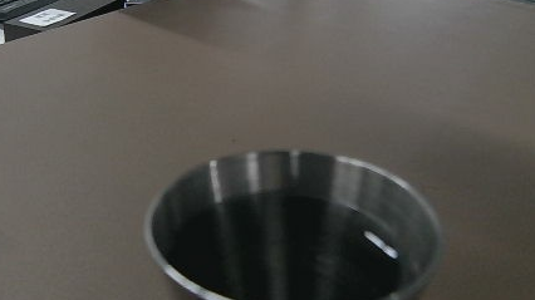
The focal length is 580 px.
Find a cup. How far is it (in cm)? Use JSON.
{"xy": [290, 257], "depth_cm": 11.5}
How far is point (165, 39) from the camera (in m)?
0.771
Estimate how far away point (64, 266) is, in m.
0.374
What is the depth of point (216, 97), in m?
0.622
